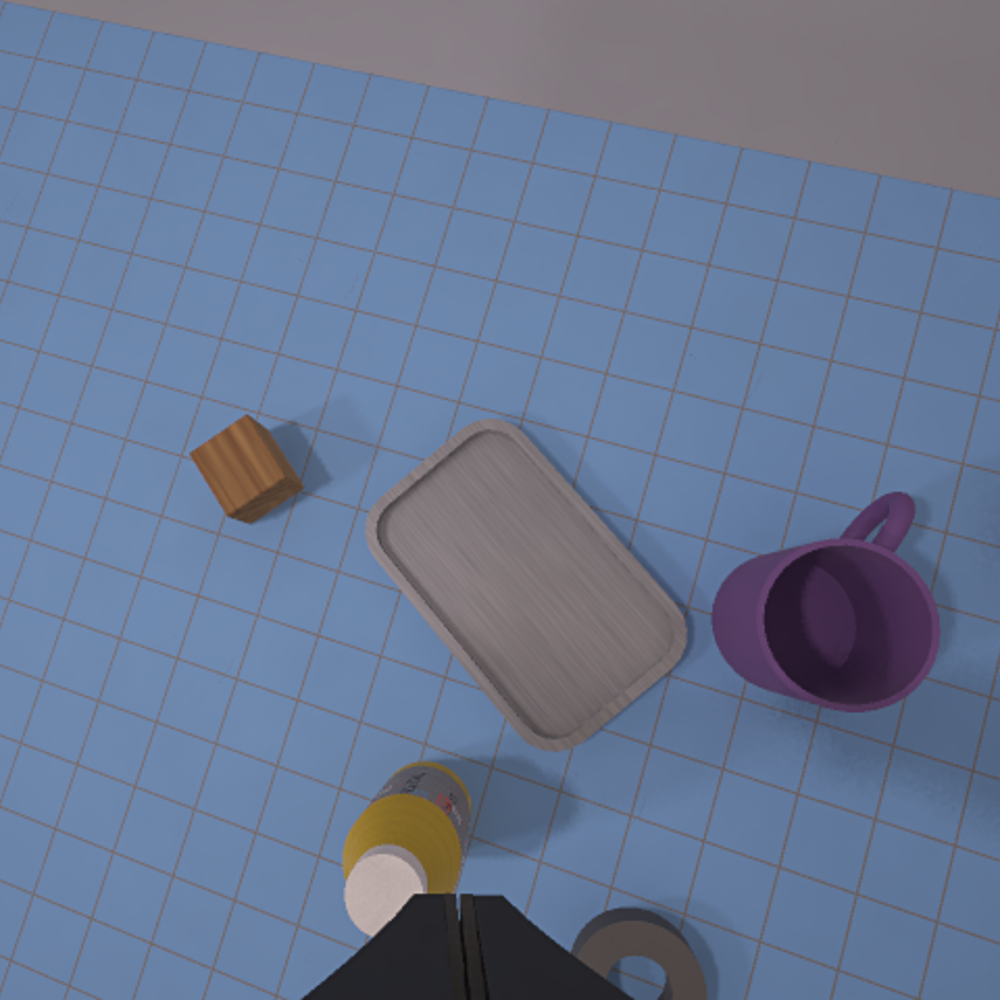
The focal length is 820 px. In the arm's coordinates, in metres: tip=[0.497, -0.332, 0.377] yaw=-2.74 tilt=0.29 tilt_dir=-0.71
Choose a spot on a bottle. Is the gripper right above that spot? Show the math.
Bottle: at (405, 842)
Going straight down, the gripper lands at: (497, 715)
Error right in the picture ≈ -0.034 m
Error up in the picture ≈ -0.037 m
Picture right, in the arm's axes = (cos(yaw), sin(yaw)) = (cos(-2.74), sin(-2.74)) = (-0.920, -0.391)
Picture up, in the arm's axes = (-sin(yaw), cos(yaw)) = (0.391, -0.920)
Move = error right × picture right + error up × picture up = -0.034 × (-0.920, -0.391) + (-0.037) × (0.391, -0.920) = (0.017, 0.047) m
Goal = tip + move = (0.497, -0.332) + (0.017, 0.047) = (0.514, -0.285) m
Distance to move = √(0.017² + 0.047²) = 0.050 m
Lined up (within 0.02 m)? 0.050 ≥ 0.02, so no
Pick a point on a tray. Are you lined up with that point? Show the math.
Tray: at (526, 584)
Going straight down, the gripper lands at: (497, 715)
Error right in the picture ≈ 0.015 m
Error up in the picture ≈ 0.071 m
Picture right, in the arm's axes = (cos(yaw), sin(yaw)) = (cos(-2.74), sin(-2.74)) = (-0.920, -0.391)
Picture up, in the arm's axes = (-sin(yaw), cos(yaw)) = (0.391, -0.920)
Move = error right × picture right + error up × picture up = 0.015 × (-0.920, -0.391) + 0.071 × (0.391, -0.920) = (0.014, -0.071) m
Goal = tip + move = (0.497, -0.332) + (0.014, -0.071) = (0.511, -0.403) m
Distance to move = √(0.014² + (-0.071)²) = 0.072 m
Lined up (within 0.02 m)? 0.072 ≥ 0.02, so no
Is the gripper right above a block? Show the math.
Block: at (246, 469)
Going straight down, the gripper lands at: (497, 715)
Error right in the picture ≈ -0.134 m
Error up in the picture ≈ 0.130 m
Picture right, in the arm's axes = (cos(yaw), sin(yaw)) = (cos(-2.74), sin(-2.74)) = (-0.920, -0.391)
Picture up, in the arm's axes = (-sin(yaw), cos(yaw)) = (0.391, -0.920)
Move = error right × picture right + error up × picture up = -0.134 × (-0.920, -0.391) + 0.130 × (0.391, -0.920) = (0.174, -0.067) m
Goal = tip + move = (0.497, -0.332) + (0.174, -0.067) = (0.671, -0.399) m
Distance to move = √(0.174² + (-0.067)²) = 0.186 m
Lined up (within 0.02 m)? 0.186 ≥ 0.02, so no
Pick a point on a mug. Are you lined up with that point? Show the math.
Mug: at (834, 617)
Going straight down, the gripper lands at: (497, 715)
Error right in the picture ≈ 0.173 m
Error up in the picture ≈ 0.055 m
Picture right, in the arm's axes = (cos(yaw), sin(yaw)) = (cos(-2.74), sin(-2.74)) = (-0.920, -0.391)
Picture up, in the arm's axes = (-sin(yaw), cos(yaw)) = (0.391, -0.920)
Move = error right × picture right + error up × picture up = 0.173 × (-0.920, -0.391) + 0.055 × (0.391, -0.920) = (-0.138, -0.118) m
Goal = tip + move = (0.497, -0.332) + (-0.138, -0.118) = (0.359, -0.450) m
Distance to move = √((-0.138)² + (-0.118)²) = 0.182 m
Lined up (within 0.02 m)? 0.182 ≥ 0.02, so no
